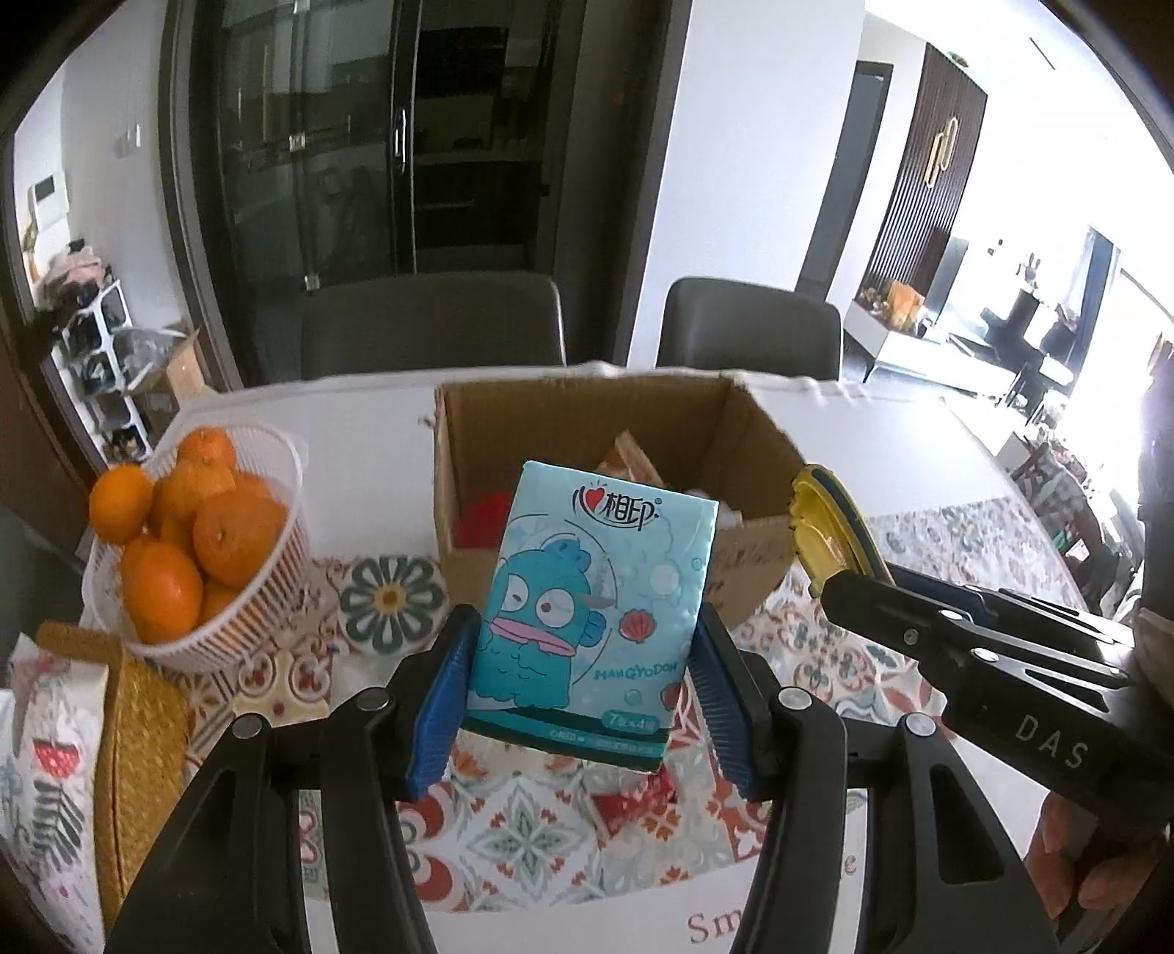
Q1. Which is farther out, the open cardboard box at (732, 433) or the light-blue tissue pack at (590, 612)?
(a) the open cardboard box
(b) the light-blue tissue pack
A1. (a) the open cardboard box

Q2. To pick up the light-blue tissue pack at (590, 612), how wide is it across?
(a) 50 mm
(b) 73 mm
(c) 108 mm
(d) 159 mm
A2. (a) 50 mm

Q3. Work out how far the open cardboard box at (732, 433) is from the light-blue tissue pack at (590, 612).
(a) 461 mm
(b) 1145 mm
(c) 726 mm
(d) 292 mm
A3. (d) 292 mm

